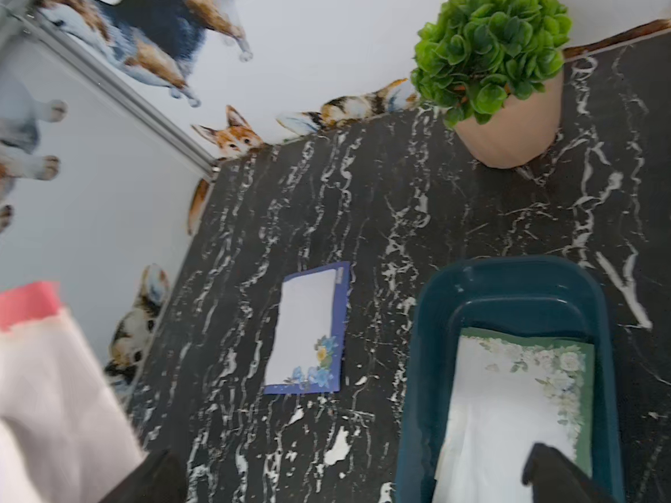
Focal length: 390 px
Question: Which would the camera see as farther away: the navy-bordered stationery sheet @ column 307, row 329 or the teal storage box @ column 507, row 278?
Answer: the navy-bordered stationery sheet

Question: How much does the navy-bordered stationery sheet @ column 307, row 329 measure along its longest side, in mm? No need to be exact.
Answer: 164 mm

